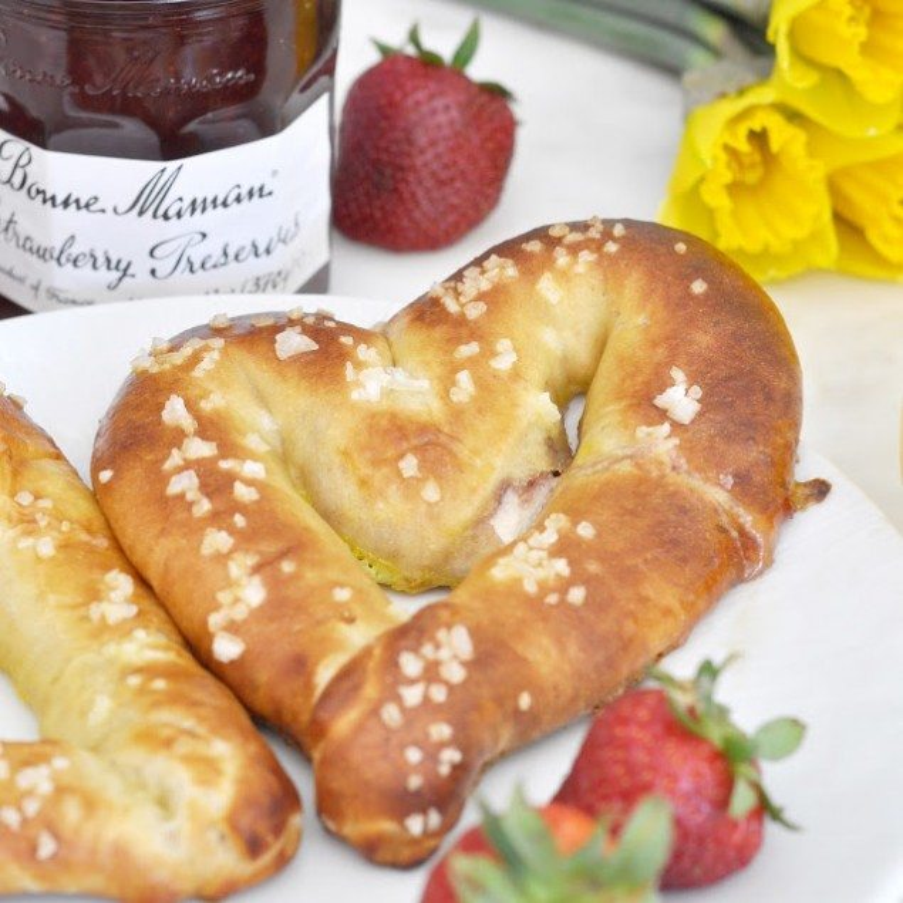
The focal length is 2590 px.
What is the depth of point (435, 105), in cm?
58.3
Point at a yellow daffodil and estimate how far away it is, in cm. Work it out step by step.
Position in the image: (752, 186)
Opposite edges: (706, 105), (804, 269)
Span in the image = sqrt((804 - 706)**2 + (269 - 105)**2) = 191 px
Real span ~ 4.2 cm
Distance = focal length * real span / span in the image = 2590 * 4.2 / 191 = 57.0 cm
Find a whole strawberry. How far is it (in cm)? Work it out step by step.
Position in the image: (683, 771)
Opposite edges: (595, 720), (791, 825)
Span in the image = sqrt((791 - 595)**2 + (825 - 720)**2) = 222 px
Real span ~ 3.3 cm
Distance = focal length * real span / span in the image = 2590 * 3.3 / 222 = 38.5 cm
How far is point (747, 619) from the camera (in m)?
0.440
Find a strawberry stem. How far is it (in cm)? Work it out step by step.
Position in the image: (730, 735)
Opposite edges: (659, 669), (795, 826)
Span in the image = sqrt((795 - 659)**2 + (826 - 669)**2) = 208 px
Real span ~ 3.1 cm
Distance = focal length * real span / span in the image = 2590 * 3.1 / 208 = 38.6 cm
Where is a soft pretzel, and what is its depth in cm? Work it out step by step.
Position in the image: (457, 498)
Opposite edges: (178, 623), (792, 356)
Span in the image = sqrt((792 - 178)**2 + (623 - 356)**2) = 670 px
Real span ~ 11.4 cm
Distance = focal length * real span / span in the image = 2590 * 11.4 / 670 = 44.1 cm
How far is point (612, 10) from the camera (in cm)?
66.6
